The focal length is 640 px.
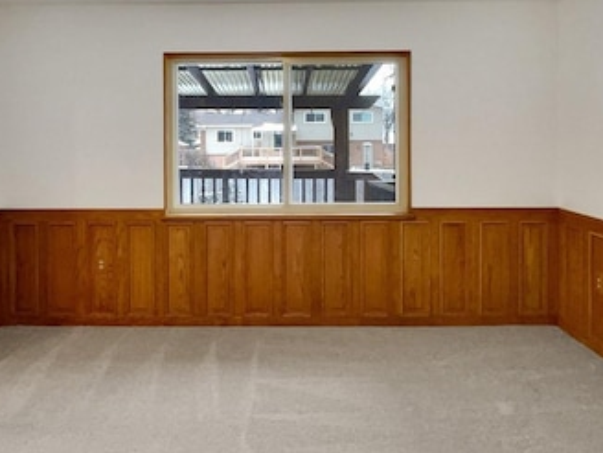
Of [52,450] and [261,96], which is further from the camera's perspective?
[261,96]

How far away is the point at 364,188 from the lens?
5.06 metres

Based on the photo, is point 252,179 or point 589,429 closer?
point 589,429

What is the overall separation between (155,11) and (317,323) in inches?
105

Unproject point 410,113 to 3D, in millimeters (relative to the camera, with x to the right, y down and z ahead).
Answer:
(826, -864, 4885)

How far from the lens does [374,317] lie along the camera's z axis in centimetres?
493

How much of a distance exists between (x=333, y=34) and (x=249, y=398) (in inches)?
109

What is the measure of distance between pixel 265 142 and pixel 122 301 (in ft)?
5.42

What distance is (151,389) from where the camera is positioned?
3681 mm

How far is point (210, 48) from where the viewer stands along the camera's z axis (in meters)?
4.81

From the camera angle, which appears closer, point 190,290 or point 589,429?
point 589,429

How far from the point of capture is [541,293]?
16.2 ft

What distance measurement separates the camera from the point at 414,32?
190 inches

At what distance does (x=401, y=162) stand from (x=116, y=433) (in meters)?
2.89

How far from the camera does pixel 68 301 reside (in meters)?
4.90

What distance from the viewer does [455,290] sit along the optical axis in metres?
4.93

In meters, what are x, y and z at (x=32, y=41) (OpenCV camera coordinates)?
(-2.06, -1.41, 4.80)

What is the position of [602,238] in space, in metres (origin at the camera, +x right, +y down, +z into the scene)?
(1.94, 0.07, 4.24)

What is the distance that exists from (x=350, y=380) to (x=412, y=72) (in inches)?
93.2

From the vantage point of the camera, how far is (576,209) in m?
4.65

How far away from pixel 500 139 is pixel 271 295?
2116 millimetres
